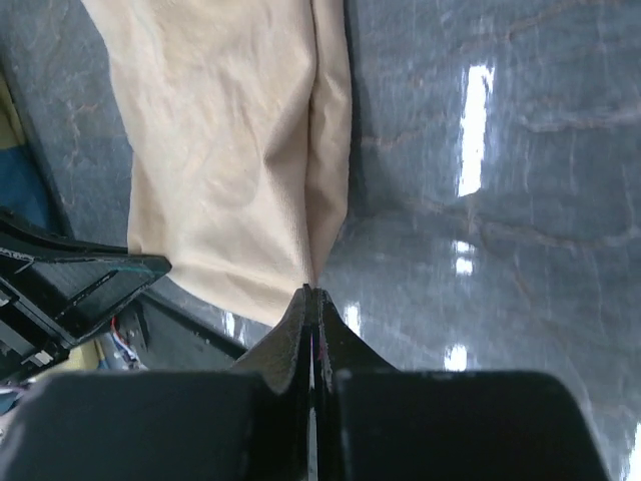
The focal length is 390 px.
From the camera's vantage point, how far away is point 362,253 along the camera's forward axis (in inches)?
7.70

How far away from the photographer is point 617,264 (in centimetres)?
12.4

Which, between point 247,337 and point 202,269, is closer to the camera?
point 202,269

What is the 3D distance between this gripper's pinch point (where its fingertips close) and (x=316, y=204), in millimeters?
52

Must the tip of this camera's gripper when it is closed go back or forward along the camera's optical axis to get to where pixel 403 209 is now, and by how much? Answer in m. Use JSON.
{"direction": "forward", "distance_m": 0.022}

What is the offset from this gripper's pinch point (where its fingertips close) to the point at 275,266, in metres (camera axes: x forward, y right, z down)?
(0.062, -0.021, -0.008)

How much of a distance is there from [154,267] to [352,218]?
167 millimetres

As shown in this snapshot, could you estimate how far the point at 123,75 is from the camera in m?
0.264

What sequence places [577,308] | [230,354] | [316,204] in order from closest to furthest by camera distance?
[577,308], [316,204], [230,354]

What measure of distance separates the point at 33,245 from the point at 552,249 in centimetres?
29.6

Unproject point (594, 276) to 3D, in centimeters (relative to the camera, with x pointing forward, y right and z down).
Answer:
(13.0, 9.3, 1.2)

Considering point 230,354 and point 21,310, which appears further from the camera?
point 230,354

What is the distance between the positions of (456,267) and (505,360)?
0.145ft

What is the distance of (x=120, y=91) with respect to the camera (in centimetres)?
27.2

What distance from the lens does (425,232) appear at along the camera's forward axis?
0.551 ft

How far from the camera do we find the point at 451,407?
1.24 inches

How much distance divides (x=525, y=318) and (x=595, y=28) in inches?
3.89

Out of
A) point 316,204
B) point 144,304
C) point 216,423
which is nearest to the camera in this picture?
point 216,423

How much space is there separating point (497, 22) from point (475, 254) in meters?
0.082

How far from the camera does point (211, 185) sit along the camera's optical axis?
0.232 metres

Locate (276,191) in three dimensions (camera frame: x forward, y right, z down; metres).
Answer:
(0.181, -0.019, -0.023)

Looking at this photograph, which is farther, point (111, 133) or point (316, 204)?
point (111, 133)

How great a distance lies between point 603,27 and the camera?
108 mm

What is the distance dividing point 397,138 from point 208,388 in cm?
14.6

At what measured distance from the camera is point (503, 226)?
0.475 ft

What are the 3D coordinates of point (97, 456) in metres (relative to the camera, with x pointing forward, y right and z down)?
(0.029, -0.017, 0.016)

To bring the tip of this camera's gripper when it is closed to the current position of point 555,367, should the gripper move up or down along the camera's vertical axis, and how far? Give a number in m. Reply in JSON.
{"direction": "down", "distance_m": 0.028}
